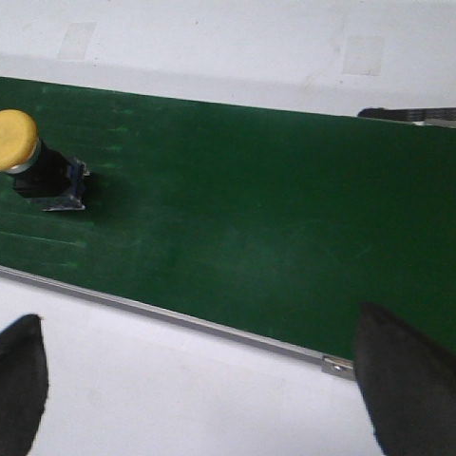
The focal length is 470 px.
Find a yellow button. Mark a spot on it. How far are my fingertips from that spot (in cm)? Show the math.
Where the fingertips would meet: pixel (207, 345), depth ≈ 11.7 cm
Yellow button: pixel (5, 138), depth ≈ 25.1 cm
Ahead = object depth − fingertip depth = 25.1 − 11.7 = 13.4 cm
Right of the fingertips ≈ -10.5 cm
Down from the fingertips ≈ -7.4 cm
Total distance = √(ahead² + right² + down²) = √(13.4² + (-10.5)² + (-7.4)²) = 18.6 cm
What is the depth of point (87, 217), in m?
0.316
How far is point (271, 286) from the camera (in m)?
0.273
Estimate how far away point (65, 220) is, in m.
0.318
